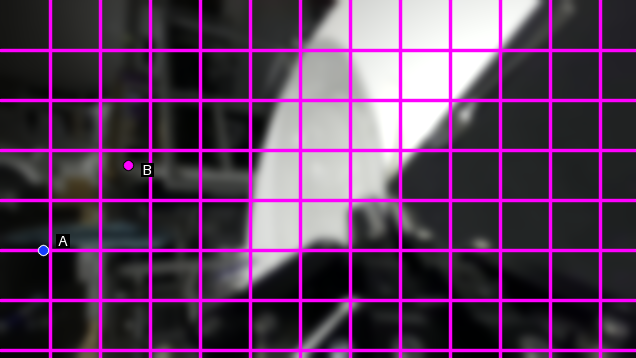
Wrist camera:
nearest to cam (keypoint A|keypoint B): keypoint B
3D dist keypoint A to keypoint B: 2.90 m
